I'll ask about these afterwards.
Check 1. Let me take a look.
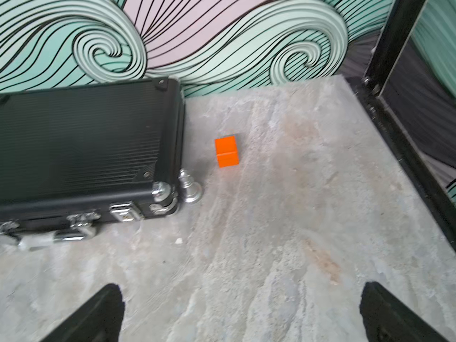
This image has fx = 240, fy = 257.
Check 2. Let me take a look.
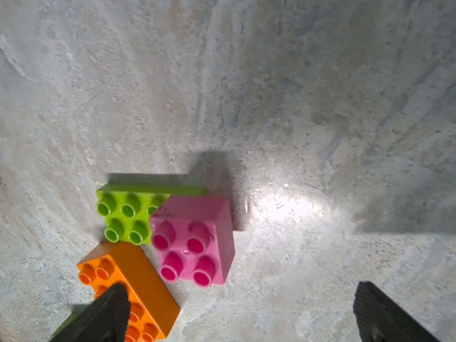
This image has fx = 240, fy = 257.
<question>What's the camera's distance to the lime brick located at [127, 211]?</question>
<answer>0.132m</answer>
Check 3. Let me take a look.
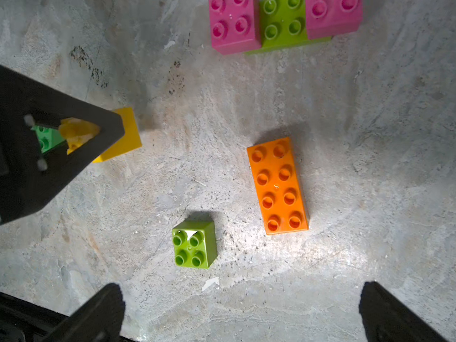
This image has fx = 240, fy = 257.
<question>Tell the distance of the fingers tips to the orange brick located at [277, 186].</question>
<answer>0.092m</answer>
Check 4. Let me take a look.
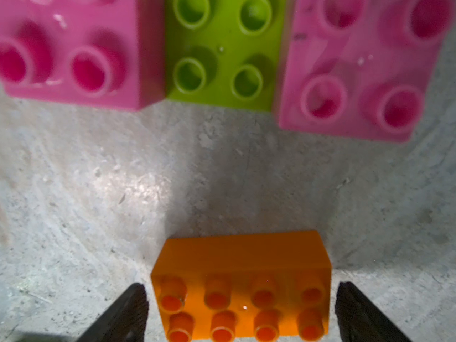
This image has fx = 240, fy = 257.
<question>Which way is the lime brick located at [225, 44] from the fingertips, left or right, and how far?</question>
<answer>Left: 0.004m</answer>
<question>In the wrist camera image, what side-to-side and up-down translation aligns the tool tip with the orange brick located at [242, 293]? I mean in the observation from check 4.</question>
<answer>Right: 0.001m, up: 0.008m</answer>
